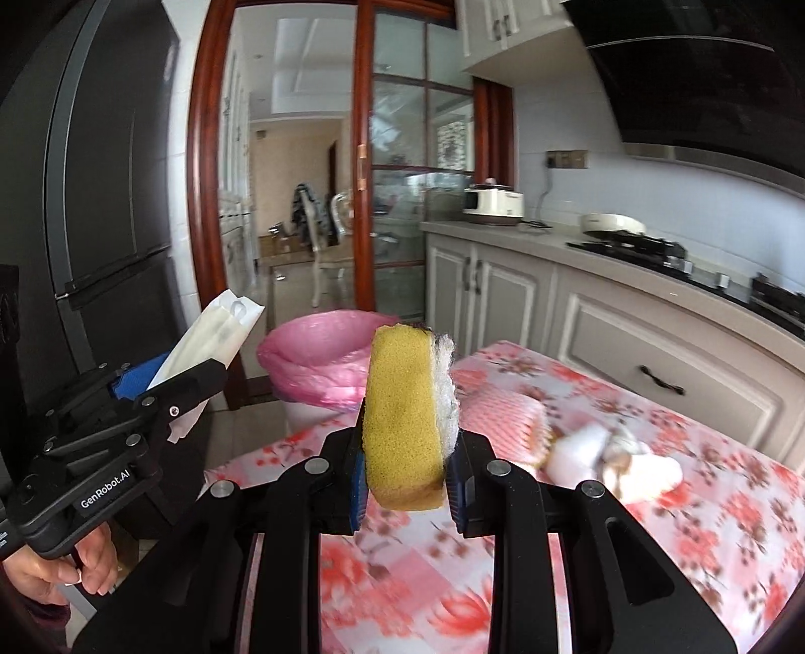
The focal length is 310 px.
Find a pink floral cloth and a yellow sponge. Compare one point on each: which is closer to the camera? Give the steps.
Pink floral cloth: at (409, 586), depth ≈ 20.7 cm
Yellow sponge: at (412, 407), depth ≈ 9.4 cm
Depths: 9.4 < 20.7
Closer: yellow sponge
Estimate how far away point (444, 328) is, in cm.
141.4
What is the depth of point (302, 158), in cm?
482.3
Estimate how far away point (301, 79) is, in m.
2.90
